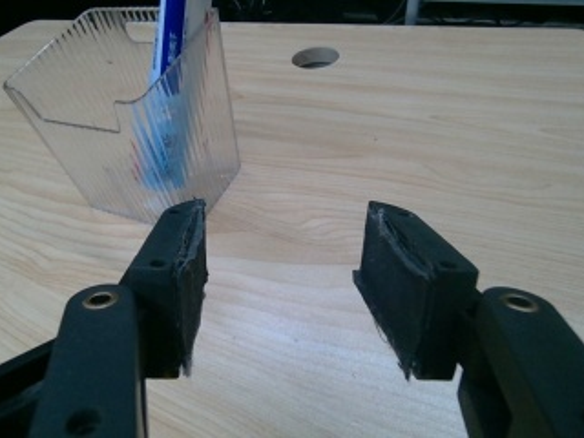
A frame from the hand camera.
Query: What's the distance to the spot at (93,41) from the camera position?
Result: 268 mm
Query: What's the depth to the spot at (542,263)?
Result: 230 mm
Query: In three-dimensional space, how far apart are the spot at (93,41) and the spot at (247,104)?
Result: 145 mm
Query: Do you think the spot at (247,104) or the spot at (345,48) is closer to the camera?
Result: the spot at (247,104)
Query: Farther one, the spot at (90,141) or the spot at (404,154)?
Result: the spot at (404,154)
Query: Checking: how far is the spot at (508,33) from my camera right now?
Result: 416 mm
